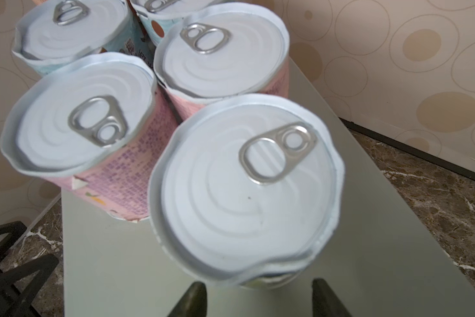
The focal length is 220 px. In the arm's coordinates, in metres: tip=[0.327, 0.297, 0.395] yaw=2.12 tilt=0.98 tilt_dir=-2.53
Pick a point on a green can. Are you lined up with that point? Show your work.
Green can: at (243, 194)
Spot straight below the gripper: (256, 291)
Offset right in the image ≈ -0.002 m
Offset up in the image ≈ 0.029 m
Image right, in the arm's axes = (cos(yaw), sin(yaw)) = (cos(2.12), sin(2.12)) = (-0.522, 0.853)
Image up, in the arm's axes = (-sin(yaw), cos(yaw)) = (-0.853, -0.522)
Move = offset right * image right + offset up * image up = -0.002 * (-0.522, 0.853) + 0.029 * (-0.853, -0.522) = (-0.024, -0.017) m
New position = tip + move = (0.327, 0.297) + (-0.024, -0.017) = (0.303, 0.280) m
Length of the move = sqrt((-0.024)^2 + (-0.017)^2) = 0.029 m
Lined up (within 0.02 m)? 0.029 >= 0.02, so no
